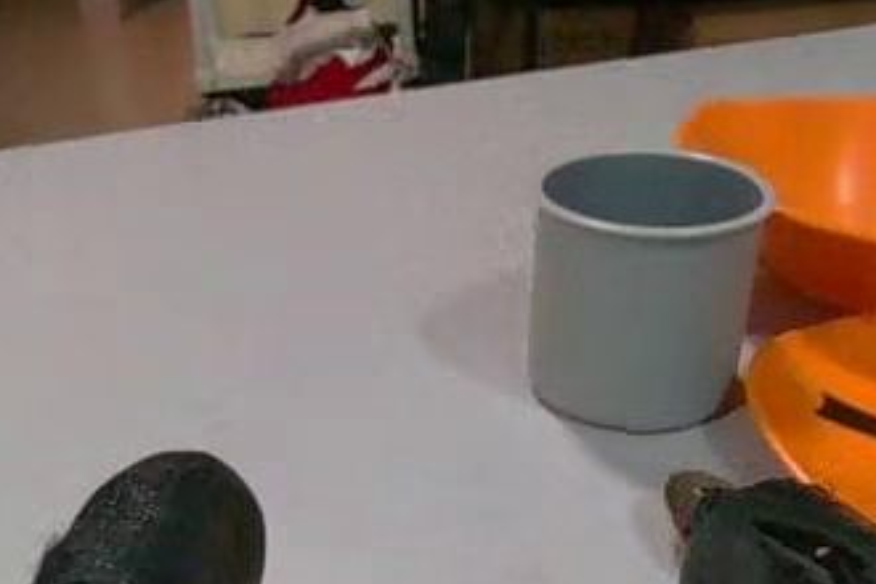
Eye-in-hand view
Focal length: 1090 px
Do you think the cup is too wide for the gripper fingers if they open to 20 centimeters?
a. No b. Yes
a
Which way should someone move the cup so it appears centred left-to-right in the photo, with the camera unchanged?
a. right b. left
b
